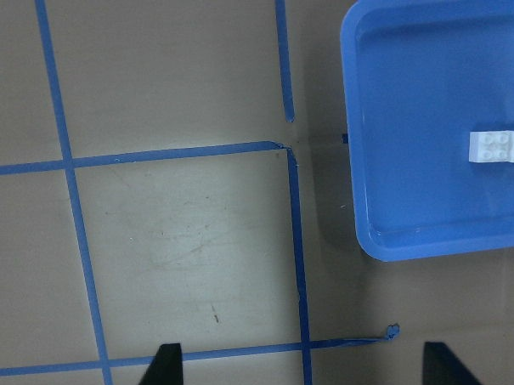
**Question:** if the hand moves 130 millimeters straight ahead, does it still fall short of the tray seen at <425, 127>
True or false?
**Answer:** true

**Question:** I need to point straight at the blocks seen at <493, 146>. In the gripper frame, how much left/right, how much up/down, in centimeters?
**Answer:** 21.3 to the right and 9.0 up

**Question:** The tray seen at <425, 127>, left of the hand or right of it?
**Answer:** right

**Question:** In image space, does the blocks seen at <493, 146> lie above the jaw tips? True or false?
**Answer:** true

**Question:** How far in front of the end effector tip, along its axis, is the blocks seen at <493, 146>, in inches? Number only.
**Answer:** 10.3

